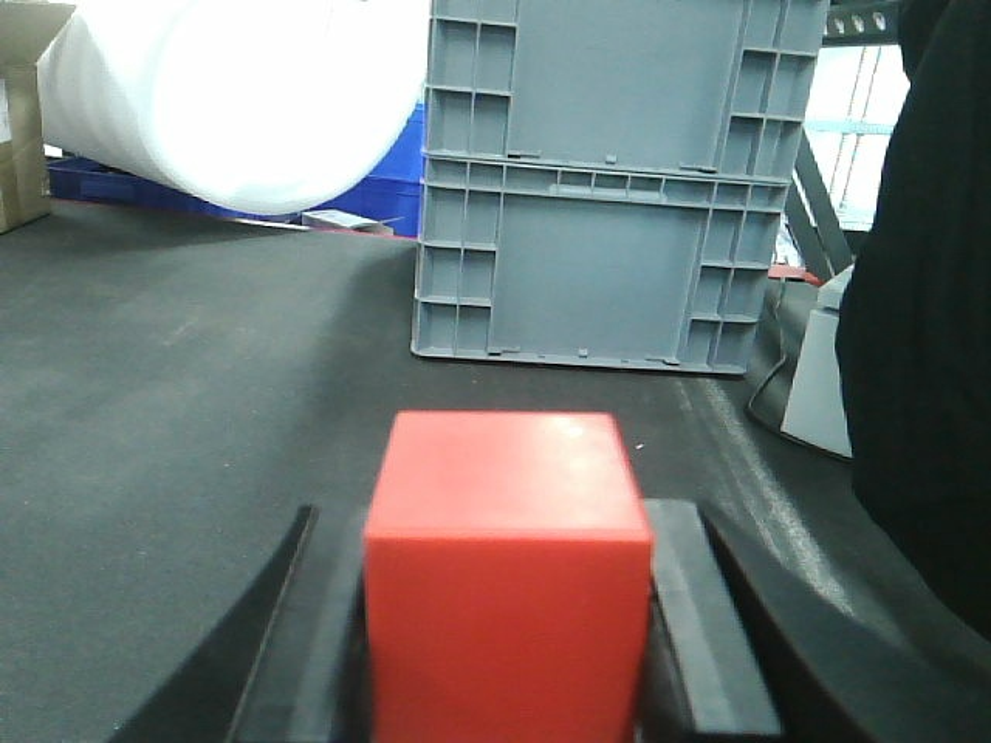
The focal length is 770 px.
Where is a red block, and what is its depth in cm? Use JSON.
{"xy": [508, 618], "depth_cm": 8.7}
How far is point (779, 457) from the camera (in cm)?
72.3
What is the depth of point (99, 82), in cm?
114.5
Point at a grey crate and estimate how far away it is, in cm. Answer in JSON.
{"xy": [604, 200], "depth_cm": 82.7}
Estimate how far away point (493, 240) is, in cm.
84.2
